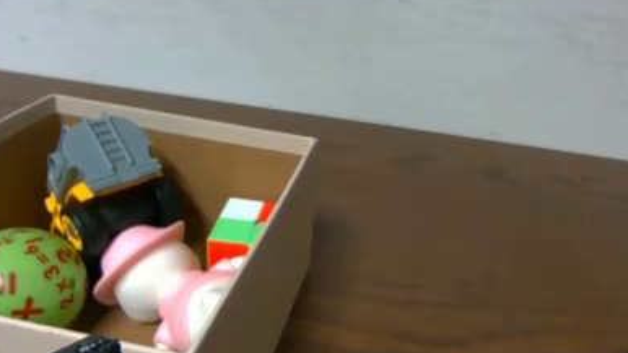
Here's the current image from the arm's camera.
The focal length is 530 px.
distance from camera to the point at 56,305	278 millimetres
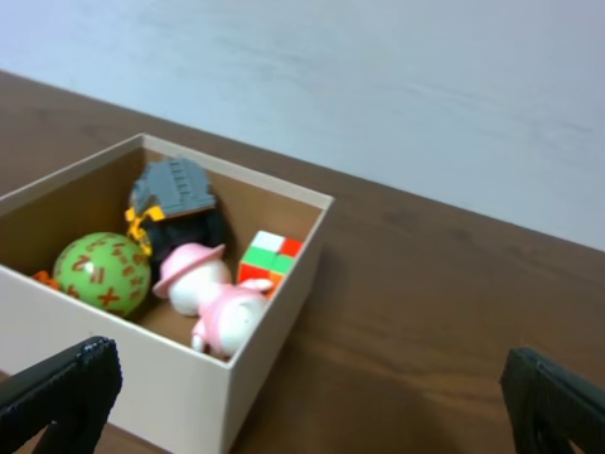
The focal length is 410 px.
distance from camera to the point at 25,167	467 millimetres
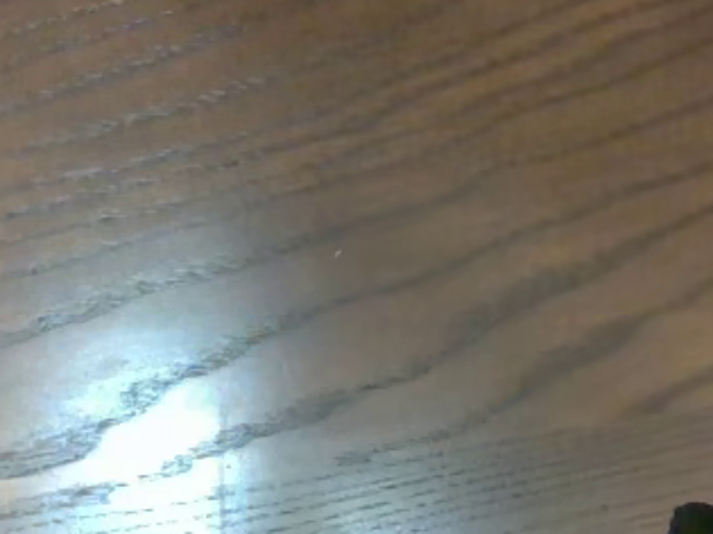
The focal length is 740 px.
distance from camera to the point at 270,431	196 millimetres
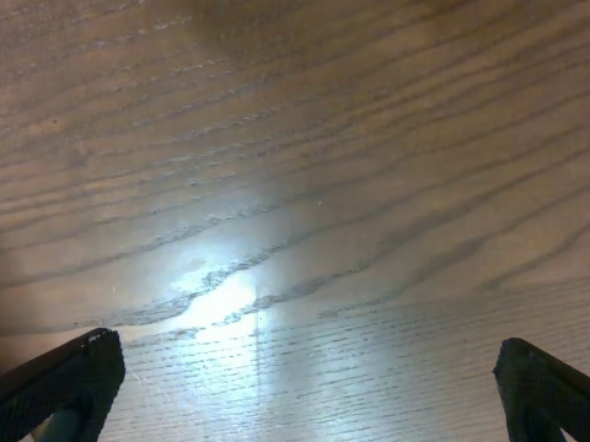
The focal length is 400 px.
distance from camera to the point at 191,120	170 millimetres
